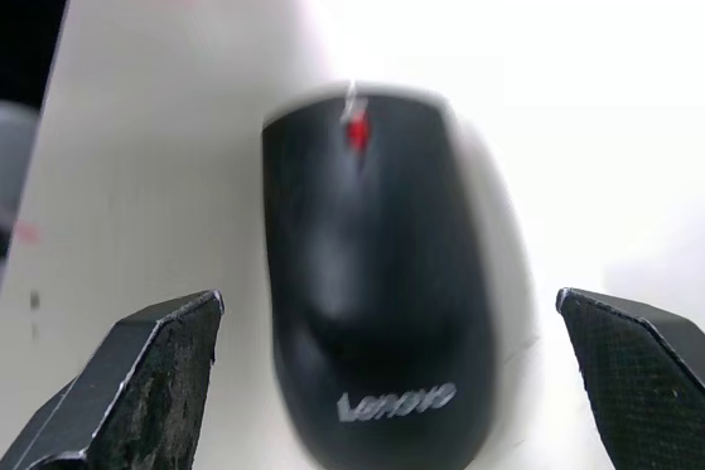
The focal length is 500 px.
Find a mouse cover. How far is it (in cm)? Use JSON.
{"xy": [375, 292], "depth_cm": 12.0}
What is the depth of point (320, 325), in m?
0.121
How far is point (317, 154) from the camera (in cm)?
13.7
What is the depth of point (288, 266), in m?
0.132
